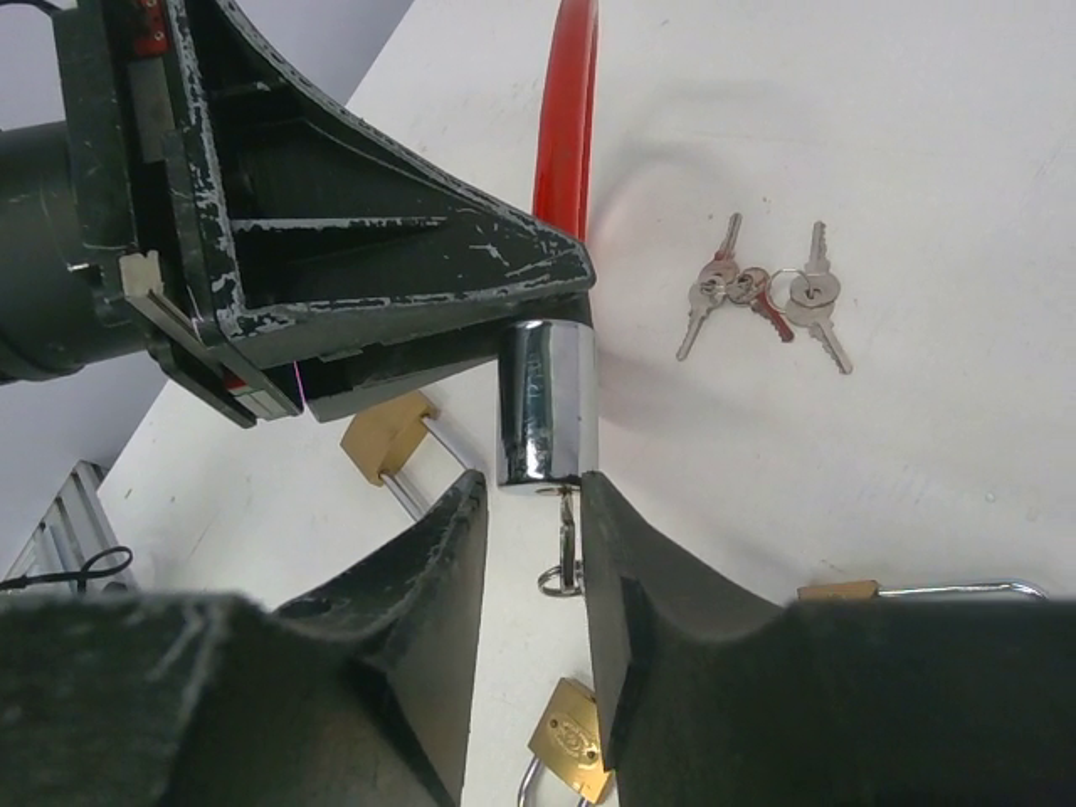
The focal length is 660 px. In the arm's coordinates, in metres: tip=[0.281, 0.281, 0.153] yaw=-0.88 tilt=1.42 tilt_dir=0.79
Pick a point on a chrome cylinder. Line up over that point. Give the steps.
Chrome cylinder: at (547, 437)
Where the gripper would land: (535, 486)
Gap right in the image ≈ 0.004 m
Gap up in the image ≈ 0.011 m
Image right, in the arm's axes = (cos(yaw), sin(yaw)) = (cos(-0.88), sin(-0.88)) = (0.637, -0.771)
Image up, in the arm's axes = (-sin(yaw), cos(yaw)) = (0.771, 0.637)
Move = gap right × image right + gap up × image up = 0.004 × (0.637, -0.771) + 0.011 × (0.771, 0.637) = (0.011, 0.004) m
New position = tip + move = (0.281, 0.281) + (0.011, 0.004) = (0.292, 0.285) m
Distance to move = √(0.011² + 0.004²) = 0.012 m
Lined up before the move (within 0.02 m)? 0.012 < 0.02, so yes
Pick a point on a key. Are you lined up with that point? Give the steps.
Key: at (816, 320)
Where the gripper would land: (535, 486)
Gap right in the image ≈ 0.051 m
Gap up in the image ≈ 0.109 m
Image right, in the arm's axes = (cos(yaw), sin(yaw)) = (cos(-0.88), sin(-0.88)) = (0.637, -0.771)
Image up, in the arm's axes = (-sin(yaw), cos(yaw)) = (0.771, 0.637)
Move = gap right × image right + gap up × image up = 0.051 × (0.637, -0.771) + 0.109 × (0.771, 0.637) = (0.117, 0.030) m
New position = tip + move = (0.281, 0.281) + (0.117, 0.030) = (0.398, 0.311) m
Distance to move = √(0.117² + 0.030²) = 0.121 m
Lined up (within 0.02 m)? 0.121 ≥ 0.02, so no
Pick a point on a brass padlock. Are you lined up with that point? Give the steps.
Brass padlock: at (565, 740)
Where the gripper would land: (535, 486)
Gap right in the image ≈ -0.071 m (measured parallel to the ground, though from here the point appears right of the landing spot)
Gap up in the image ≈ -0.047 m
Image right, in the arm's axes = (cos(yaw), sin(yaw)) = (cos(-0.88), sin(-0.88)) = (0.637, -0.771)
Image up, in the arm's axes = (-sin(yaw), cos(yaw)) = (0.771, 0.637)
Move = gap right × image right + gap up × image up = -0.071 × (0.637, -0.771) + (-0.047) × (0.771, 0.637) = (-0.081, 0.025) m
New position = tip + move = (0.281, 0.281) + (-0.081, 0.025) = (0.200, 0.306) m
Distance to move = √((-0.081)² + 0.025²) = 0.085 m
Lined up (within 0.02 m)? 0.085 ≥ 0.02, so no
